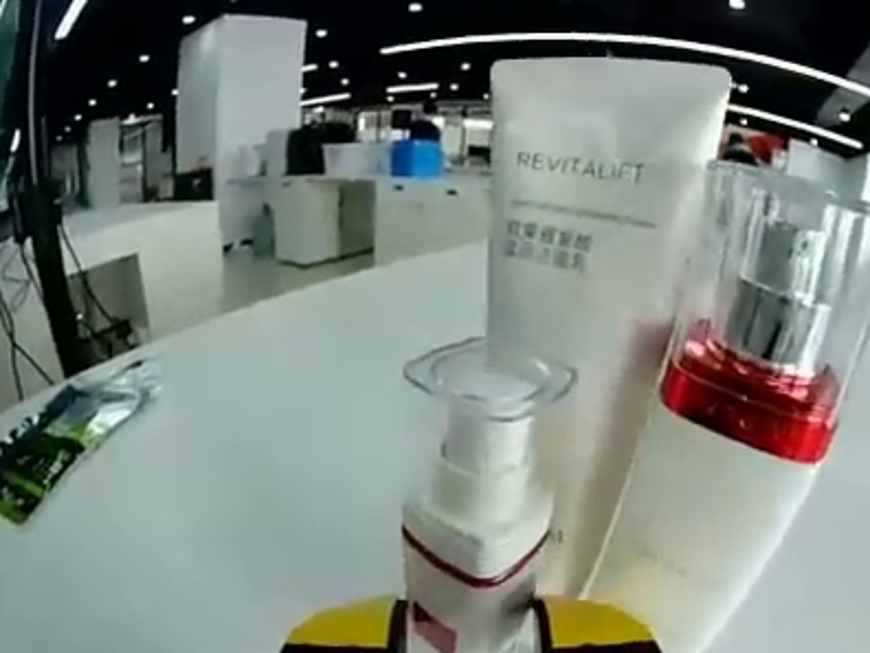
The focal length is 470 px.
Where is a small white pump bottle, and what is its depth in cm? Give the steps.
Pixel: (477, 522)
Edge pixels: (405, 511), (548, 534)
Span in pixels = √((548 - 405)² + (534 - 511)²) = 145 px
Real span ≈ 3.1 cm
Distance = focal length · real span / span in pixels = 470 · 3.1 / 145 = 10.0 cm
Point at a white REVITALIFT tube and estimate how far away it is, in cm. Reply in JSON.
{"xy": [605, 141], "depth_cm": 8.6}
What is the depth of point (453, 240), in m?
2.65
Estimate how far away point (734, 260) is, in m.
0.07
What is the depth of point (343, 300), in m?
0.50
